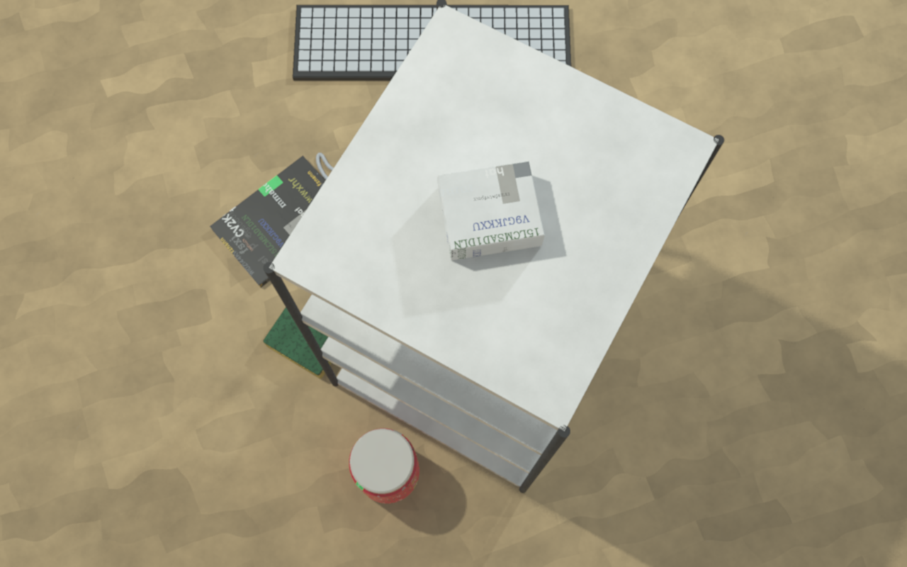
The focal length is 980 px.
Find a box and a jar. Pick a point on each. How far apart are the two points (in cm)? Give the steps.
Box: pixel (490, 210), depth ≈ 86.9 cm
Jar: pixel (384, 466), depth ≈ 122.5 cm
Difference across the image ≈ 31.7 cm
Depth difference = 122.5 - 86.9 = 35.6 cm
Total distance = √(difference across the image² + depth difference²) = √(31.7² + 35.6²) = 47.7 cm
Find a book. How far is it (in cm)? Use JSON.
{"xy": [268, 217], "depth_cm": 144.2}
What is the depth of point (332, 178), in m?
0.910
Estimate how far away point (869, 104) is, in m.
1.514
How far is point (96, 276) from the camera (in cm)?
143.1
